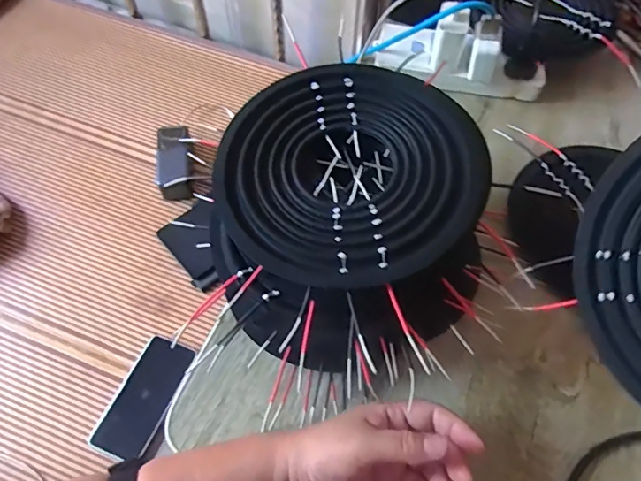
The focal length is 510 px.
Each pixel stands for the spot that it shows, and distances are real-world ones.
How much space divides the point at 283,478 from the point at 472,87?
45.1 cm

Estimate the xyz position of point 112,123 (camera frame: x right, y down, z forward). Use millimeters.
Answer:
(-512, -290, 1277)

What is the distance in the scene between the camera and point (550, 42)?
0.575m

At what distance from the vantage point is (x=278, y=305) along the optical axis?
0.352m

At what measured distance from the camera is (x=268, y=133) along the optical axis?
0.369 metres

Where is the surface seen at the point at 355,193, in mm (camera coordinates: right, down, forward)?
(25, -33, 352)

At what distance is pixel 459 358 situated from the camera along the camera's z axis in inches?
16.94

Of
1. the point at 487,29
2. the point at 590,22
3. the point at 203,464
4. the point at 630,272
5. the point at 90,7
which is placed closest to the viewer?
the point at 630,272

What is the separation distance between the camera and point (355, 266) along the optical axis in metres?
0.321

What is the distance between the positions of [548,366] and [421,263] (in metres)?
0.196

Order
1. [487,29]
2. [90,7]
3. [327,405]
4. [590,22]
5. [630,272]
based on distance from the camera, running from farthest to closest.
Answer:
[90,7], [590,22], [487,29], [327,405], [630,272]

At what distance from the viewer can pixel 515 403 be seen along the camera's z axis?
41.0 centimetres

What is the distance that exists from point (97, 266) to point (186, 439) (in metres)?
0.527

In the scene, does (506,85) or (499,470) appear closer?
(499,470)

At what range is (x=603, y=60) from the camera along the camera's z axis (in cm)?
56.6

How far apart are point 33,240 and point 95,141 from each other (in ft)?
0.816

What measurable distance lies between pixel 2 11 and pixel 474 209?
1213 mm

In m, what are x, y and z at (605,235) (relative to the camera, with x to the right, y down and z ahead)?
(0.171, -0.003, 0.297)

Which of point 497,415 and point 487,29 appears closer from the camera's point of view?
point 497,415

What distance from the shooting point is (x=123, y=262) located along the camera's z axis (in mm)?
851

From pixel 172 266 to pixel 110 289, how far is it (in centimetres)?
10.4

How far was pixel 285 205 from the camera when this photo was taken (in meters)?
0.343

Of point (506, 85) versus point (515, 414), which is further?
point (506, 85)
